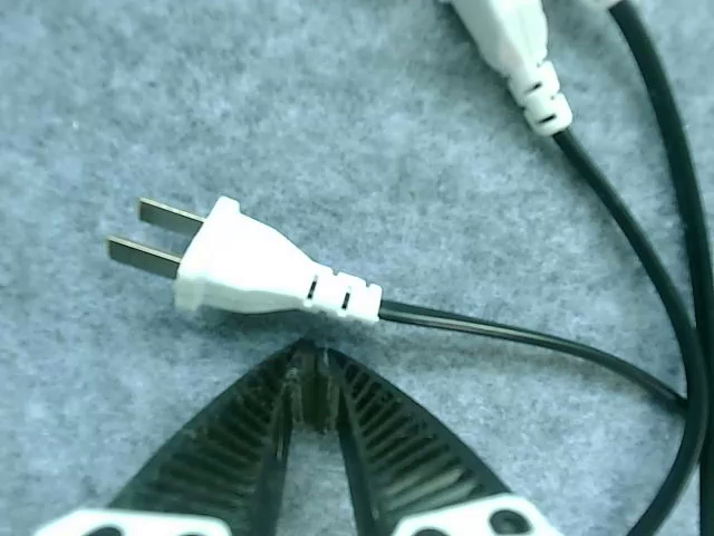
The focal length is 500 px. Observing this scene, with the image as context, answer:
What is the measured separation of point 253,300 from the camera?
0.422ft

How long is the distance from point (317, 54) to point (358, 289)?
70mm

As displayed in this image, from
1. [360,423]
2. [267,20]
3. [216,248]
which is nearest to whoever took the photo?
[360,423]

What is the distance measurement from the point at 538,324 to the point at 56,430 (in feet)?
0.503

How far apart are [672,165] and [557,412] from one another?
0.085 meters

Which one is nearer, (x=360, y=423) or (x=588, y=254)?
(x=360, y=423)

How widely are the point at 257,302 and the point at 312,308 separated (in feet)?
0.048

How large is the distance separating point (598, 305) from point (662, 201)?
38 millimetres

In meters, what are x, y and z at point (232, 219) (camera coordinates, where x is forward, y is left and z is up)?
(0.128, 0.035, 0.013)

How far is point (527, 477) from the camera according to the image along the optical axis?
164mm

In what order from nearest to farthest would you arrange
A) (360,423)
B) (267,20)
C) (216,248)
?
(360,423)
(216,248)
(267,20)

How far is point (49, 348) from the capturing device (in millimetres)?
152

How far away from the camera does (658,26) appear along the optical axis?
150 millimetres

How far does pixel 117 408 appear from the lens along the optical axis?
0.155 metres

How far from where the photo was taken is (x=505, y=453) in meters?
0.163

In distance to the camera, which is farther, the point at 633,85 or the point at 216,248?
the point at 633,85

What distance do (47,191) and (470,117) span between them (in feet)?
0.414

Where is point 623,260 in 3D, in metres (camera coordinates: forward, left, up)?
(0.159, -0.080, 0.003)

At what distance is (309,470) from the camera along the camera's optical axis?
15.9 centimetres

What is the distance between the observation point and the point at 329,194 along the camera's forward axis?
0.152 m

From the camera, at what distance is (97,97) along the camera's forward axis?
0.145m

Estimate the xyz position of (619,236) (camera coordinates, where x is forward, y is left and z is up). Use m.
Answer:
(0.159, -0.078, 0.011)
